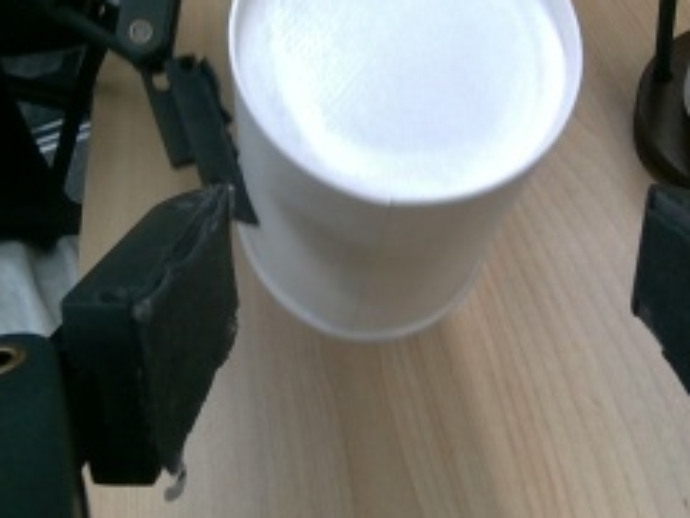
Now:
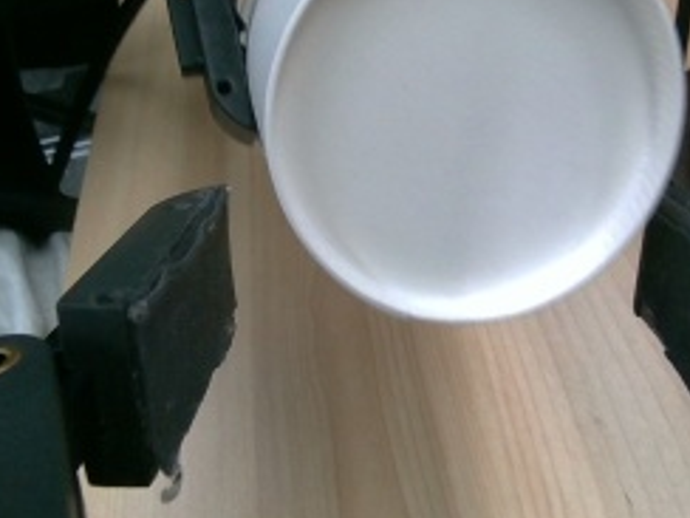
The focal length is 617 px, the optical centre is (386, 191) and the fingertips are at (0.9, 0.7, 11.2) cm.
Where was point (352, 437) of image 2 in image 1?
[361, 431]
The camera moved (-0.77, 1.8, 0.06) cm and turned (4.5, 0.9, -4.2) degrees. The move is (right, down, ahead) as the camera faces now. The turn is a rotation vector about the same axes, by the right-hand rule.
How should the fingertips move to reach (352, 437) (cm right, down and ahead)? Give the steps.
Same point in image 1: (361, 431)
Lens distortion: small
Without the rotation = (361, 431) rotated by (-4.5, -0.9, 4.2) degrees = (330, 486)
Parallax in y = 486 - 437 = 49 px
Pixels from centre = 486 - 191 = 295 px
Depth = (focal length · move down - pixels from centre · move ahead) / parallax = (617 · 1.8 - 295 · 0.06) / 49 = (1110.6 - 17.7) / 49 = 1092.9 / 49 = 22.3 cm
Right of the camera = (x - centre x) · depth / focal length = (352 - 386) · 22.3 / 617 = -1.2 cm
Down from the camera = (y - centre y) · depth / focal length = (437 - 191) · 22.3 / 617 = 8.9 cm
Offset = (right, down, depth) - fingertips = (-1.2, 8.9, 22.3) - (0.9, 0.7, 11.2) = (-2.1, 8.2, 11.1) cm
Between the fingers? no
